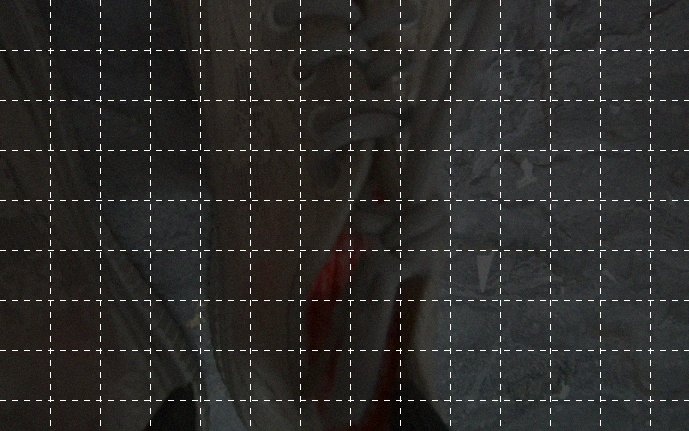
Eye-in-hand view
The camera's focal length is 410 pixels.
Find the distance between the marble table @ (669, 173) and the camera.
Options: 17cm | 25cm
25cm

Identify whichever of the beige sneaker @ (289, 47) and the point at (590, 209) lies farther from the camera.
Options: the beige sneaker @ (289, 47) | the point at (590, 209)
the point at (590, 209)

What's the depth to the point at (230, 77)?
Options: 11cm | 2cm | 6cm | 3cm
11cm

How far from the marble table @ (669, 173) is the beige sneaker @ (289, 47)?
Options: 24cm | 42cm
24cm

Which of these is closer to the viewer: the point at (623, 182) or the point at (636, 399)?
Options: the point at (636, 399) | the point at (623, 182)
the point at (623, 182)

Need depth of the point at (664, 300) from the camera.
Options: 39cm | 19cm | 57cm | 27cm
27cm

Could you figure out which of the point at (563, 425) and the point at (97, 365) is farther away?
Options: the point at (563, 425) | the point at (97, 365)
the point at (563, 425)

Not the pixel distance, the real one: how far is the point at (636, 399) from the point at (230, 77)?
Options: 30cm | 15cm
30cm

